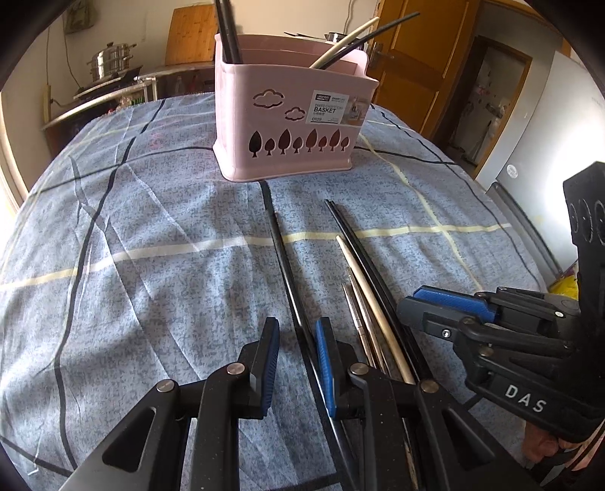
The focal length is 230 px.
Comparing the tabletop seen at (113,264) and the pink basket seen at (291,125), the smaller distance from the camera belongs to the tabletop.
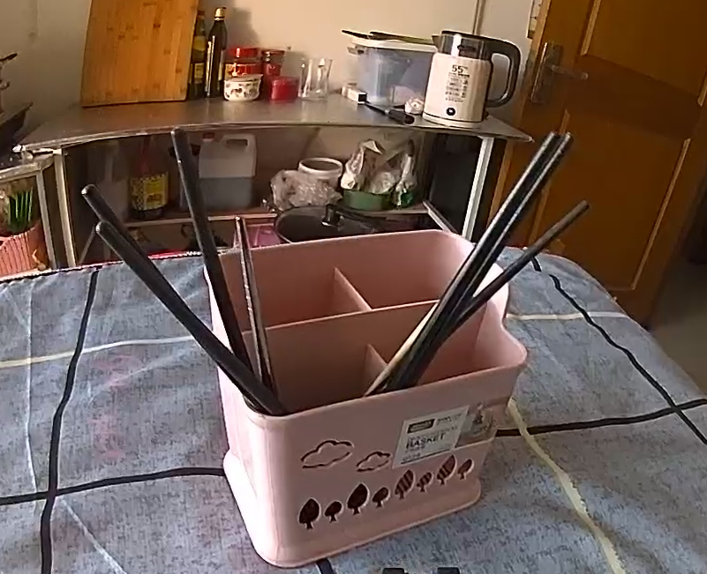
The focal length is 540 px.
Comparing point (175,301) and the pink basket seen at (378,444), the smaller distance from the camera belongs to point (175,301).
